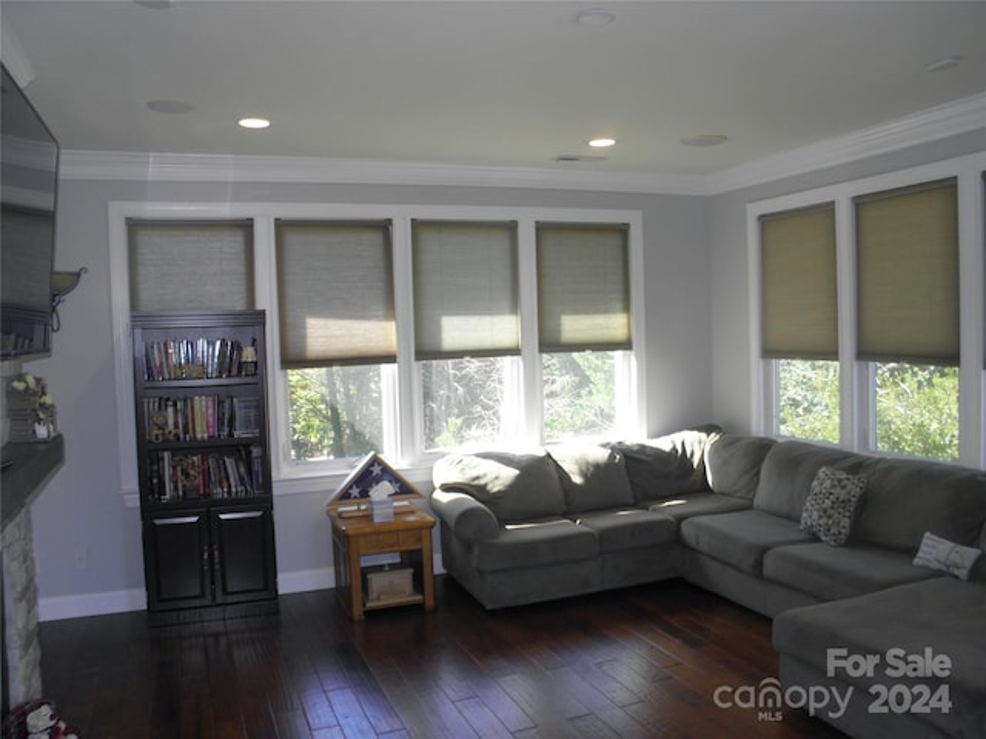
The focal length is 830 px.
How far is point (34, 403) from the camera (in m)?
4.023
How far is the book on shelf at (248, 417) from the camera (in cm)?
507.4
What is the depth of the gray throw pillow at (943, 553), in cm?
390.4
